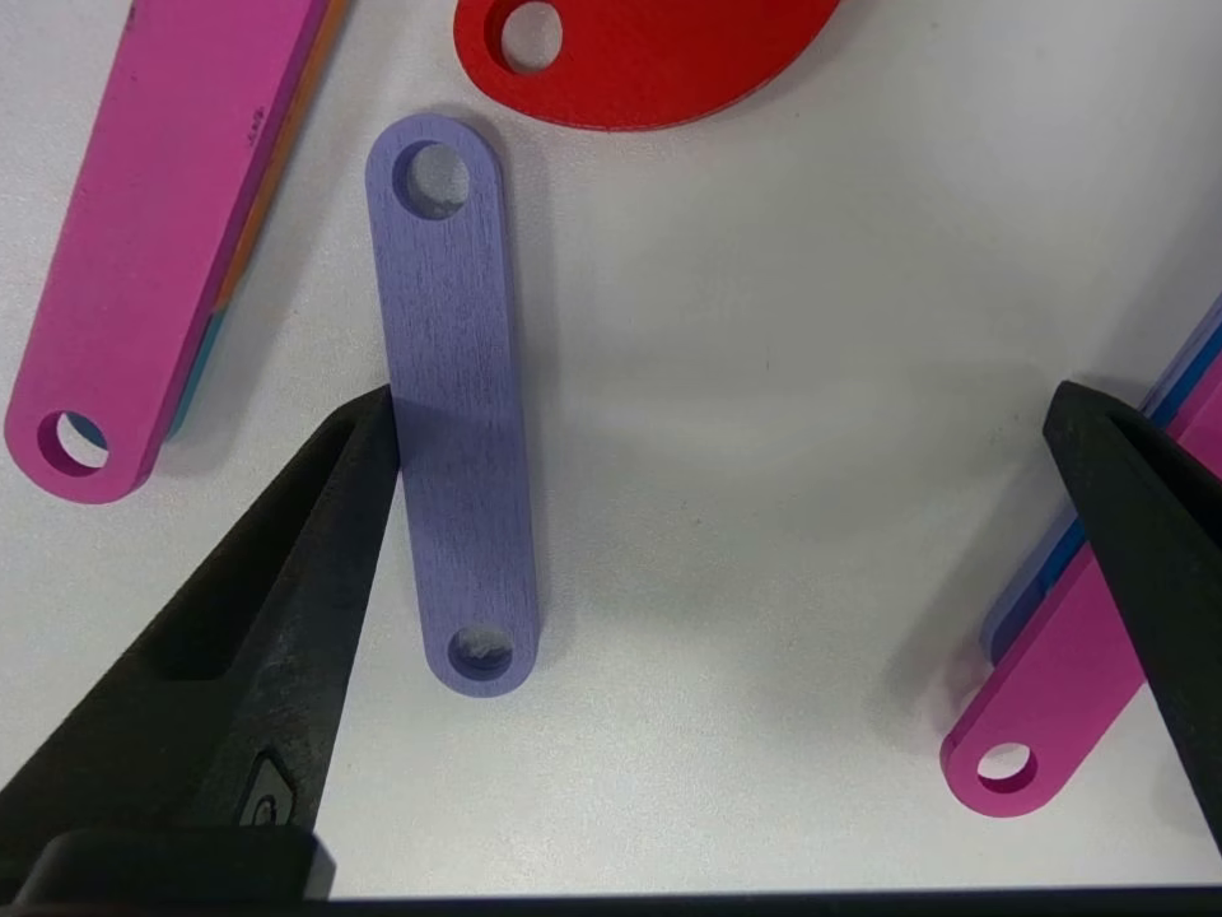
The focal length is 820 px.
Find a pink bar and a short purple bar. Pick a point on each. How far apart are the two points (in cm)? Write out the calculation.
Pink bar: pixel (161, 234), depth: about 10.8 cm
Short purple bar: pixel (453, 401), depth: about 11.9 cm
Offset across the image: about 4.2 cm
Depth offset = 11.9 - 10.8 = 1.1 cm
Total distance = sqrt(offset across the image^2 + depth offset^2) = sqrt(4.2^2 + 1.1^2) = 4.3 cm
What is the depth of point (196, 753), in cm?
6.5
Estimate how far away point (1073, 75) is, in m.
0.111
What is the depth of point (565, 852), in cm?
14.8
